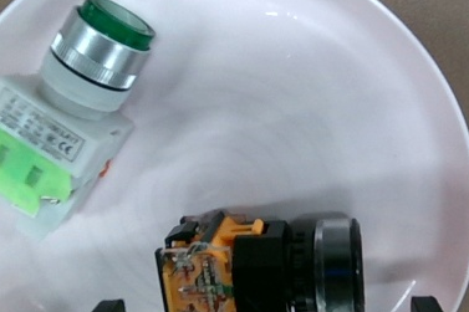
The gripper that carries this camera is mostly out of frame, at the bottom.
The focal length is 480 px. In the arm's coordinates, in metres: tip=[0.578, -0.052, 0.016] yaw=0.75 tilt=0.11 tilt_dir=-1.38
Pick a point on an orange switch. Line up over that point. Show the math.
Orange switch: at (260, 275)
Going straight down, the gripper lands at: (268, 306)
Error right in the image ≈ -0.001 m
Error up in the image ≈ 0.015 m
Image right, in the arm's axes = (cos(yaw), sin(yaw)) = (cos(0.75), sin(0.75)) = (0.732, 0.682)
Image up, in the arm's axes = (-sin(yaw), cos(yaw)) = (-0.682, 0.732)
Move = error right × image right + error up × image up = -0.001 × (0.732, 0.682) + 0.015 × (-0.682, 0.732) = (-0.011, 0.010) m
New position = tip + move = (0.578, -0.052) + (-0.011, 0.010) = (0.567, -0.042) m
Length of the move = √((-0.011)² + 0.010²) = 0.015 m
Lined up before the move (within 0.02 m)? 0.015 < 0.02, so yes
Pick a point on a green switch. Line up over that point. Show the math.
Green switch: at (54, 129)
Going straight down, the gripper lands at: (268, 306)
Error right in the image ≈ -0.063 m
Error up in the image ≈ 0.063 m
Image right, in the arm's axes = (cos(yaw), sin(yaw)) = (cos(0.75), sin(0.75)) = (0.732, 0.682)
Image up, in the arm's axes = (-sin(yaw), cos(yaw)) = (-0.682, 0.732)
Move = error right × image right + error up × image up = -0.063 × (0.732, 0.682) + 0.063 × (-0.682, 0.732) = (-0.089, 0.003) m
New position = tip + move = (0.578, -0.052) + (-0.089, 0.003) = (0.489, -0.049) m
Length of the move = √((-0.089)² + 0.003²) = 0.089 m
Lined up before the move (within 0.02 m)? 0.089 ≥ 0.02, so no
